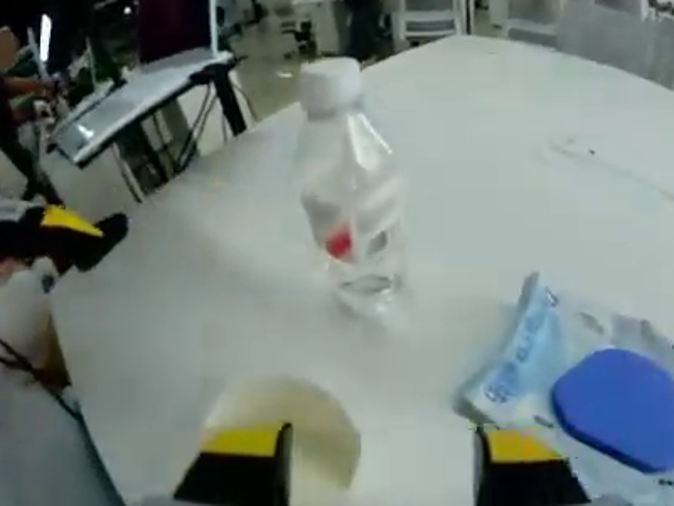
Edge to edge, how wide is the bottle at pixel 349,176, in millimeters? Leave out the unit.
57

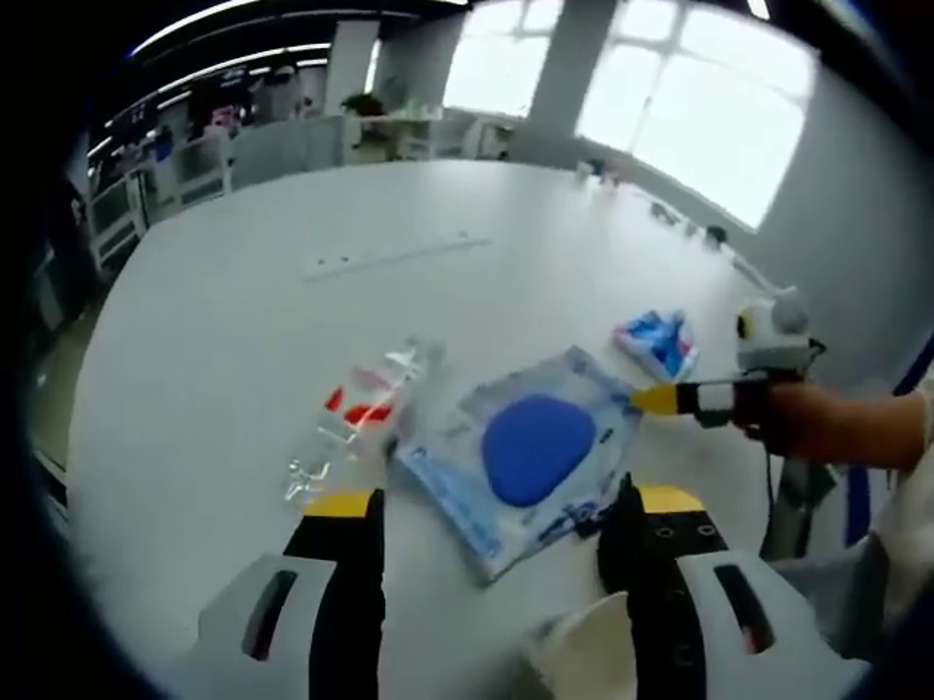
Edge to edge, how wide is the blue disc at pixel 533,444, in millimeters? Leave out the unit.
72

